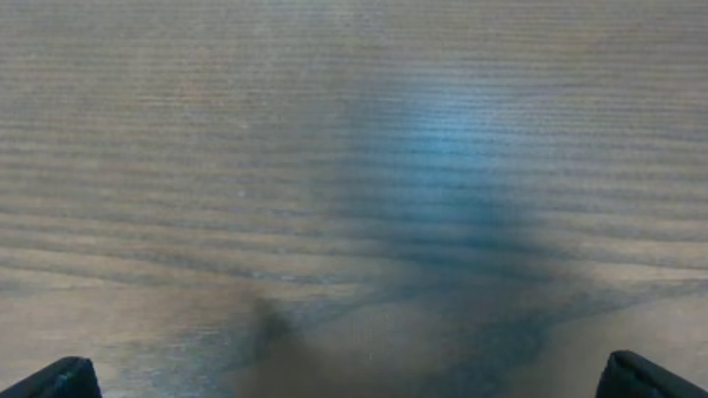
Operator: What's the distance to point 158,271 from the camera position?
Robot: 18.6 centimetres
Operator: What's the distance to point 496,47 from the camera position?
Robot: 23.1 centimetres
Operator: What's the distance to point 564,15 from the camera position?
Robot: 24.0 centimetres
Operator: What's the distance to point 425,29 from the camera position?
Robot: 23.6 centimetres
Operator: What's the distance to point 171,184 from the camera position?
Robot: 20.1 centimetres
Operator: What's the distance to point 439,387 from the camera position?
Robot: 16.9 centimetres
